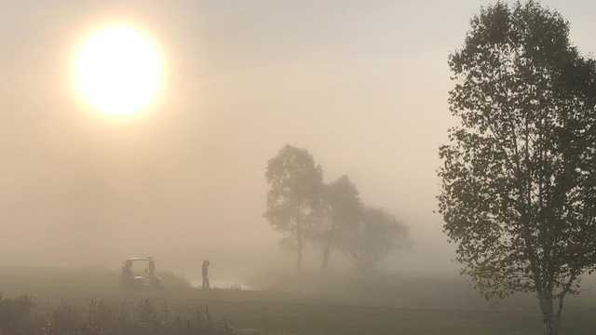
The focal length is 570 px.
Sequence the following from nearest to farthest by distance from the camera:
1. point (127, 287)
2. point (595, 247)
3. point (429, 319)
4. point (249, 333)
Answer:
point (595, 247) → point (249, 333) → point (429, 319) → point (127, 287)

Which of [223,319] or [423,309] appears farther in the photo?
[423,309]

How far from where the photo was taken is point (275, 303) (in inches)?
2002

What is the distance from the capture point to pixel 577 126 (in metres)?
27.6

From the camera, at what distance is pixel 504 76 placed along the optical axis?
29.6 m

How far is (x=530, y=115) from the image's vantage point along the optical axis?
28562 millimetres

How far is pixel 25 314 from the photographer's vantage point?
31.3 meters

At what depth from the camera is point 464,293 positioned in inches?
2653

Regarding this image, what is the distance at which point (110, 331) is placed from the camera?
2934cm

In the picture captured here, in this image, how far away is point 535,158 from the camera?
28250 millimetres

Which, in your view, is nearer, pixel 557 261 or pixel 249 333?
pixel 557 261

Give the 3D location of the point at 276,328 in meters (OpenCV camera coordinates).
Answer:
(-1.44, 10.55, 37.19)

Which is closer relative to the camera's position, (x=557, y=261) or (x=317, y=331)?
(x=557, y=261)

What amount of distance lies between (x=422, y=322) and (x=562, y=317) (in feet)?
42.7

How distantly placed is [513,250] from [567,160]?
515 centimetres

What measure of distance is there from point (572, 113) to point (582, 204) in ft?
14.8

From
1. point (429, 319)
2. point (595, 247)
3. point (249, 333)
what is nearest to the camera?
point (595, 247)

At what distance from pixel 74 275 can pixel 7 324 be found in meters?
39.9

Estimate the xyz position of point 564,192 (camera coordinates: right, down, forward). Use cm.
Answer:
(1297, 120, 2752)

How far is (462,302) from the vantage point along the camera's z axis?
199 ft

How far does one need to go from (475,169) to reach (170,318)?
21081mm

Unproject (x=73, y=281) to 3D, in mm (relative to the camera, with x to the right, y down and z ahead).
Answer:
(-24145, 12247, 60781)

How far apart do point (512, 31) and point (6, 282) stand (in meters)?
51.7
